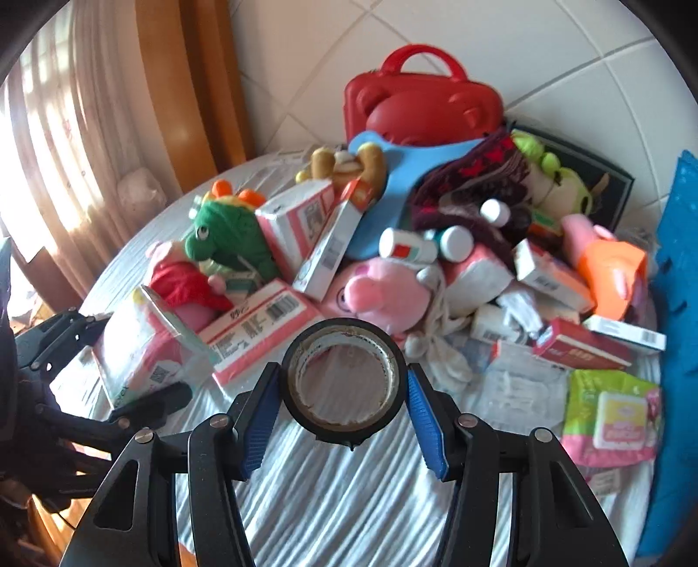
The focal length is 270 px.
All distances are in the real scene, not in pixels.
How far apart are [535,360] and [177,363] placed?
0.30 m

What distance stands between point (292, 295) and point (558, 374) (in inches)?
11.61

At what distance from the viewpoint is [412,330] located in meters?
0.26

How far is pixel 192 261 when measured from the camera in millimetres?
296

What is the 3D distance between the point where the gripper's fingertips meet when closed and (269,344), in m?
0.12

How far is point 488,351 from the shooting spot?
254 millimetres

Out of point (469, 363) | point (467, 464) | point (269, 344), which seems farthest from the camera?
point (469, 363)

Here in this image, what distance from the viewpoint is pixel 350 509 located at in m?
0.17

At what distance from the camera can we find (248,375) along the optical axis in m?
0.21

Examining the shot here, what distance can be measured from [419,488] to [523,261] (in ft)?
0.74

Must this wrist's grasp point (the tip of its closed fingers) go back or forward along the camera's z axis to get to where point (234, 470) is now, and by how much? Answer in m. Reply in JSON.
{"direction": "back", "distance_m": 0.072}

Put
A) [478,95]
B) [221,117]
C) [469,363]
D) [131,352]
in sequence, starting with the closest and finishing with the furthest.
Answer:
1. [131,352]
2. [469,363]
3. [478,95]
4. [221,117]

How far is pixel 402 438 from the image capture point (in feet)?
0.68

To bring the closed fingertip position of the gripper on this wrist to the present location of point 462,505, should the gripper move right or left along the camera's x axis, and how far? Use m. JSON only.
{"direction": "right", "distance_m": 0.024}

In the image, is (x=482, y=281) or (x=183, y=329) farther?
(x=482, y=281)

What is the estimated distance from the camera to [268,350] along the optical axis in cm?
22.5

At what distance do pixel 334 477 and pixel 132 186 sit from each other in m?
1.50

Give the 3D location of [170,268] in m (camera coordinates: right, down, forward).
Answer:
(-0.196, -0.033, 0.259)

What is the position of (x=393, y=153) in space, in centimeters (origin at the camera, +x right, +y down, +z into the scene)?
(6.5, -19.0, 31.4)

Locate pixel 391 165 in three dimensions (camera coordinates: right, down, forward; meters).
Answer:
(0.061, -0.168, 0.308)

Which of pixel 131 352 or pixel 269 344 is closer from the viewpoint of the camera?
pixel 131 352

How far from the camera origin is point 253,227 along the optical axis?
0.30m

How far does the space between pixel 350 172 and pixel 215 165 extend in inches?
28.88

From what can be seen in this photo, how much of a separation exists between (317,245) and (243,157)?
72.2 cm

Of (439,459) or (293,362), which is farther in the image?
(293,362)

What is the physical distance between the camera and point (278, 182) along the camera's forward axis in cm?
57.4

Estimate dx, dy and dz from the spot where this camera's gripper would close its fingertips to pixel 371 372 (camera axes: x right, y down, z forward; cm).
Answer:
(2.6, 3.6, 12.6)
